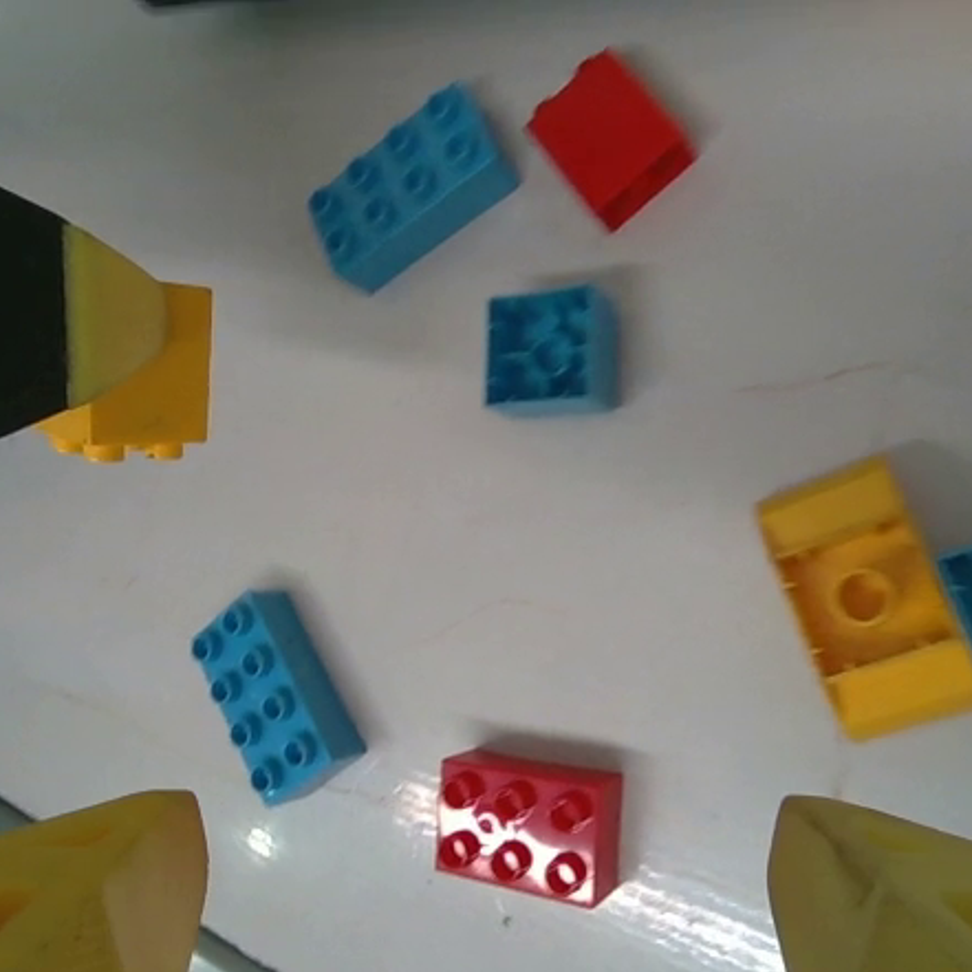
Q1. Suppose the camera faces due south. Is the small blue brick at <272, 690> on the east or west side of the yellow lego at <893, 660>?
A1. east

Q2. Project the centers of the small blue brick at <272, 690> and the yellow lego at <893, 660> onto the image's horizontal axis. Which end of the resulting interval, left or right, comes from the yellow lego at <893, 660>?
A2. right

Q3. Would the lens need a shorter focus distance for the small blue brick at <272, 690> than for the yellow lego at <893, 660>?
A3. no

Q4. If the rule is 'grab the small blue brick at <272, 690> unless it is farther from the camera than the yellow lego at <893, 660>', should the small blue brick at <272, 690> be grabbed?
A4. no

